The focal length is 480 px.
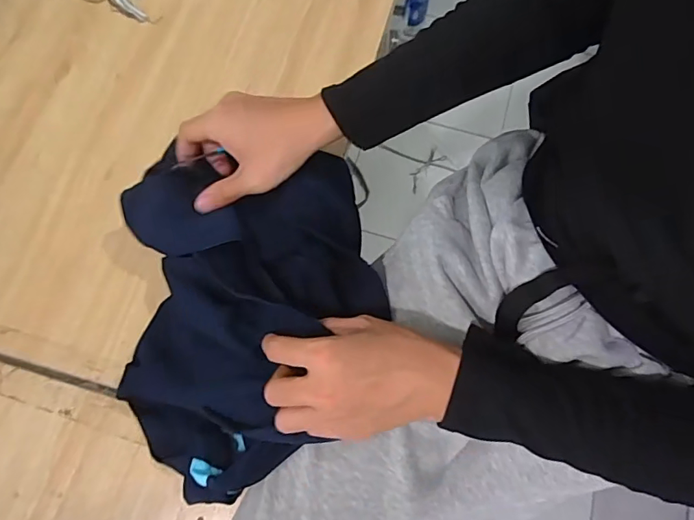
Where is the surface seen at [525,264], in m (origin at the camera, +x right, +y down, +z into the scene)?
(0.154, 0.004, 0.415)

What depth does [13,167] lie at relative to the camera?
0.556 metres

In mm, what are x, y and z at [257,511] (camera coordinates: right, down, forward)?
(-75, 210, 403)

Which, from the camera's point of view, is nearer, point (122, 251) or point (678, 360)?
point (678, 360)

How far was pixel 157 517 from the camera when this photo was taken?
0.441 m

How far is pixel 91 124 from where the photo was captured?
567mm

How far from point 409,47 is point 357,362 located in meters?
0.290

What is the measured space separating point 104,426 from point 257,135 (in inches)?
12.37

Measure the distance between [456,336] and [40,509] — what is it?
40.7 cm

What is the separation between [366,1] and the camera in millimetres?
628

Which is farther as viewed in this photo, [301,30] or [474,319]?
[301,30]

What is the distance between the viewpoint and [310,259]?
0.467m

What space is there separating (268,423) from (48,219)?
0.345 metres

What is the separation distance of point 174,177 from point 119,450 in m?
0.269

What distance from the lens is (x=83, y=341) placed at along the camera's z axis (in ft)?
1.594

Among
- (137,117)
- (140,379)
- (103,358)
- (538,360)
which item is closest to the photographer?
(538,360)

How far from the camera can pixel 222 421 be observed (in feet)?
1.353

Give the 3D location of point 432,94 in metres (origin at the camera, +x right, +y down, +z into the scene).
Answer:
(0.081, -0.158, 0.456)

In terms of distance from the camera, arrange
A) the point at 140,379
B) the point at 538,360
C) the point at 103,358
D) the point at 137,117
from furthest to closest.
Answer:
1. the point at 137,117
2. the point at 103,358
3. the point at 140,379
4. the point at 538,360

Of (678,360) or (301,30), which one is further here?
(301,30)

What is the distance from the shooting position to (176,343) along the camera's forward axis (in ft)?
1.452

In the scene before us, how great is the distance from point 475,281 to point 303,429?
7.98 inches

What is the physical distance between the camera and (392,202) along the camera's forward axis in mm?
1436
